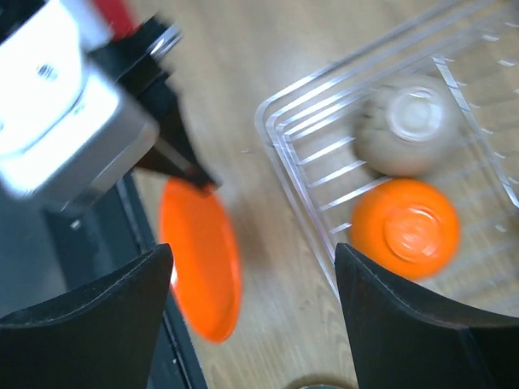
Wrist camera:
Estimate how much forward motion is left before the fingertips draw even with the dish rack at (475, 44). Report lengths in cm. Estimated 31.7 centimeters.
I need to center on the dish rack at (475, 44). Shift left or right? For the dish rack at (475, 44), it's right.
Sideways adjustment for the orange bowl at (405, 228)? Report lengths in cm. Maybe 14.2 centimeters right.
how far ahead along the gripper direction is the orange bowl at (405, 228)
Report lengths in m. 0.112 meters ahead.
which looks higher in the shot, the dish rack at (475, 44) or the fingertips In the shot, the dish rack at (475, 44) appears higher than the fingertips.
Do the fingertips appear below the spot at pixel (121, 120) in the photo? Yes.
